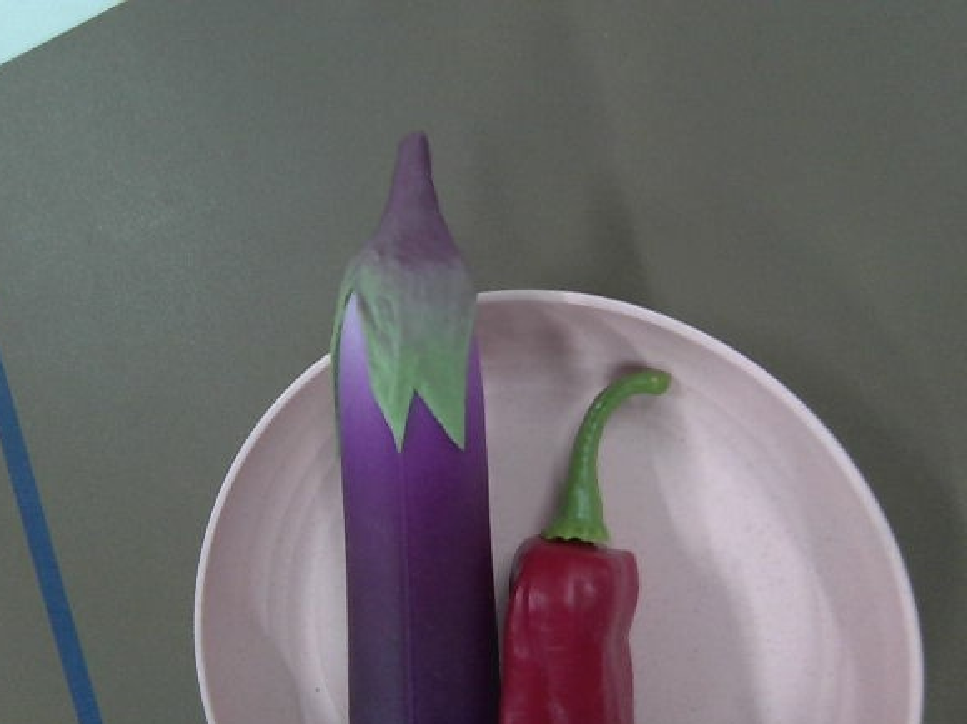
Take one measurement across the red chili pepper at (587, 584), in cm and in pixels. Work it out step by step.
Physical size ≈ 3.5 cm
Edges: (511, 580), (637, 587)
Apparent size = √((637 - 511)² + (587 - 580)²) = 126 px
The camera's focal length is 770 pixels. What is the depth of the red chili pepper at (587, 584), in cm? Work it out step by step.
Distance from the camera = focal length · physical size / apparent size = 770 · 3.5 / 126 = 21.4 cm
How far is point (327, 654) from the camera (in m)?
0.260
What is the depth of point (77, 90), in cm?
27.9
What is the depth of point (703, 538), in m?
0.228
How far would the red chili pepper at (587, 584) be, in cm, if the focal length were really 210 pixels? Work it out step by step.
Distance from the camera = focal length · physical size / apparent size = 210 · 3.5 / 126 = 5.8 cm
